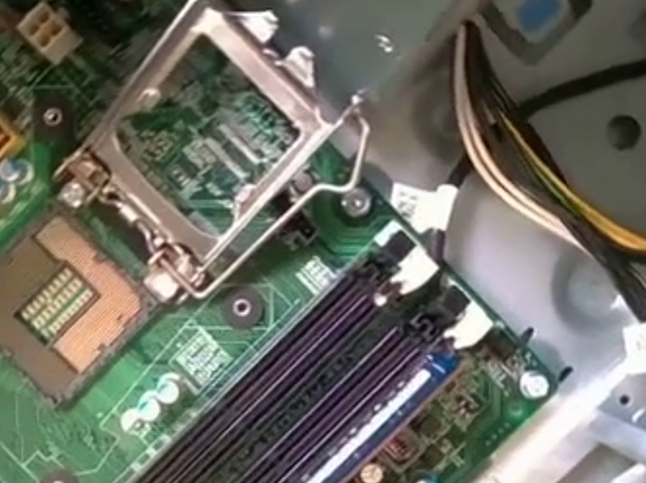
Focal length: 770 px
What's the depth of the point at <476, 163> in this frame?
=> Approximately 21.9 centimetres.
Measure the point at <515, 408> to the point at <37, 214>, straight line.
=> Approximately 14.6 centimetres.
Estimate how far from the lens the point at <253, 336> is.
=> Approximately 21.6 centimetres.
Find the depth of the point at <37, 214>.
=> Approximately 21.1 centimetres.
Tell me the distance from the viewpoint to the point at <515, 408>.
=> Approximately 22.1 centimetres.
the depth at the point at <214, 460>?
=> Approximately 20.8 centimetres.
